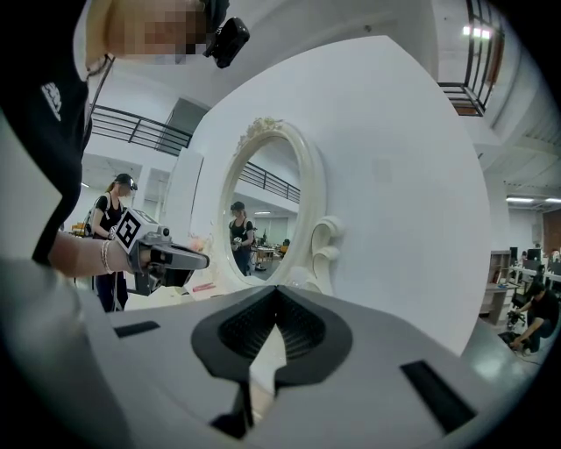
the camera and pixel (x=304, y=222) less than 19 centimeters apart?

no

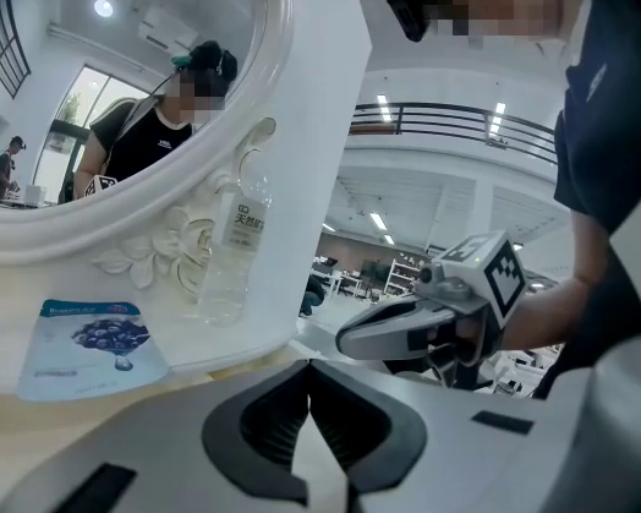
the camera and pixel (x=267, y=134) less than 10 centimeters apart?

no

